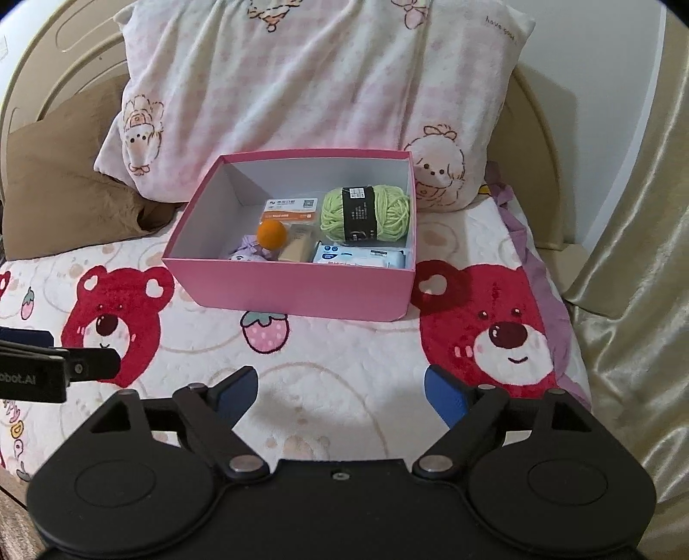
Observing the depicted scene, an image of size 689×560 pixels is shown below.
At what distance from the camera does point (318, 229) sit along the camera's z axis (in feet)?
1.443

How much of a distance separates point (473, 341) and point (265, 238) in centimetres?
28.8

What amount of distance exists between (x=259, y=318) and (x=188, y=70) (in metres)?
0.377

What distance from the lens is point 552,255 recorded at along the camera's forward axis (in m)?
0.731

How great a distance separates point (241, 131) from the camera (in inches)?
16.32

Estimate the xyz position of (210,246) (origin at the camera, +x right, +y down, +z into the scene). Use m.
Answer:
(-0.186, -0.073, 0.424)

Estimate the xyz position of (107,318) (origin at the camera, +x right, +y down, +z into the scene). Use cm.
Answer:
(-36.8, 3.3, 40.4)

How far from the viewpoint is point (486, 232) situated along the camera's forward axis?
0.443 meters

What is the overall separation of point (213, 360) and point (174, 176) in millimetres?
304

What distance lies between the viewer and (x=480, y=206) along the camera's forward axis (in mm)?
476

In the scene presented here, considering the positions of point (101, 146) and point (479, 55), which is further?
point (101, 146)

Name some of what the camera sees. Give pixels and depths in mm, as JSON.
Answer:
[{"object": "pillow", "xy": [323, 86], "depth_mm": 376}]

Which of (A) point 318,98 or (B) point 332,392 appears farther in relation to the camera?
(A) point 318,98

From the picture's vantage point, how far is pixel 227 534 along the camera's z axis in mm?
38

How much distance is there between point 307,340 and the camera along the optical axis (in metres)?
0.373

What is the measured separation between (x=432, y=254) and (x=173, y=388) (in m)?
0.382

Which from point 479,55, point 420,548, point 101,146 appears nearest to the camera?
point 420,548

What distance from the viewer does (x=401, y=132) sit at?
1.339 ft
